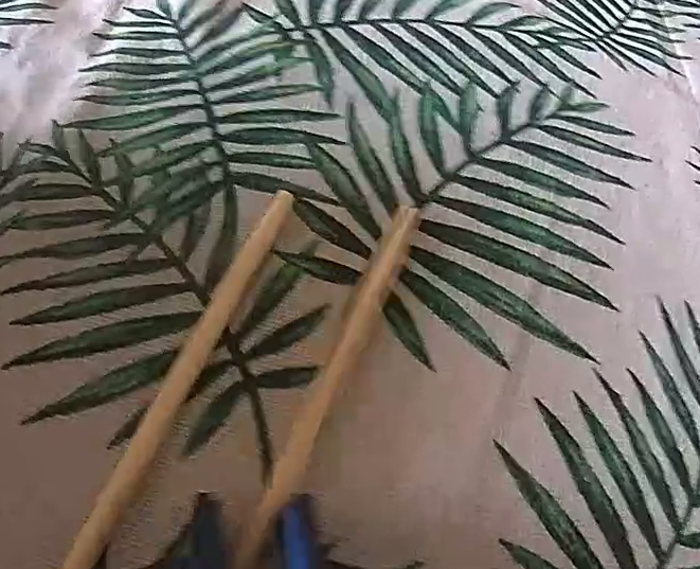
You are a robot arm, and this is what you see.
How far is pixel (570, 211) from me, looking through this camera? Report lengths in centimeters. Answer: 18.1 centimeters
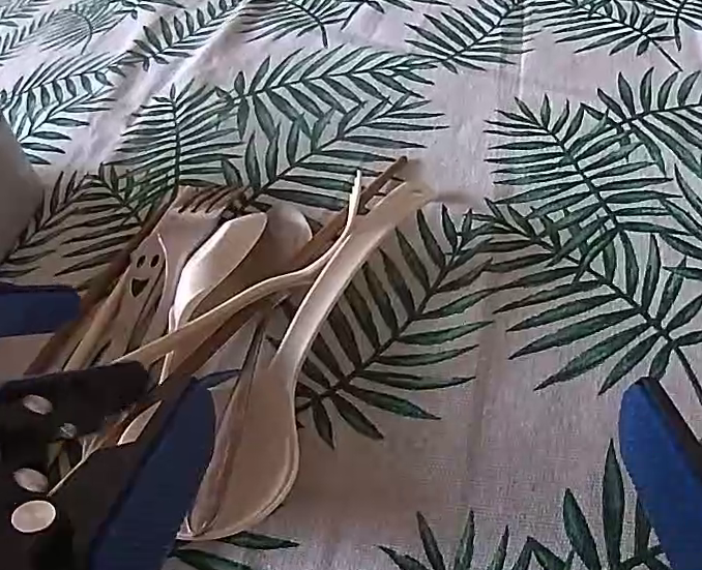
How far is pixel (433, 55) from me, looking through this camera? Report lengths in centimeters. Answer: 34.0 centimeters
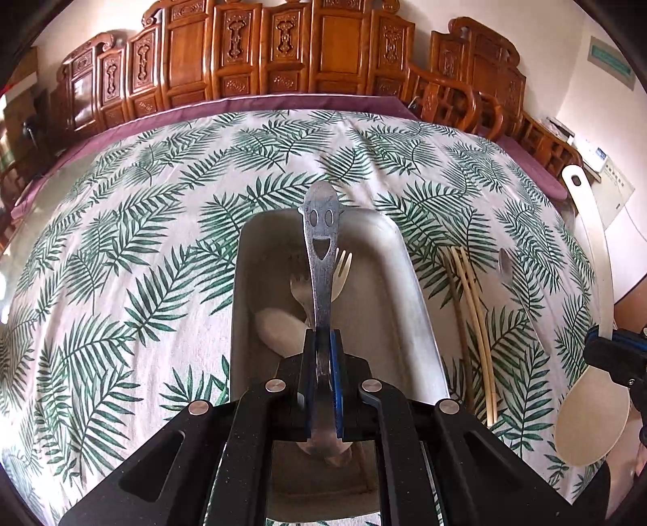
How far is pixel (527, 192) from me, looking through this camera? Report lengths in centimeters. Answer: 39.2 centimeters
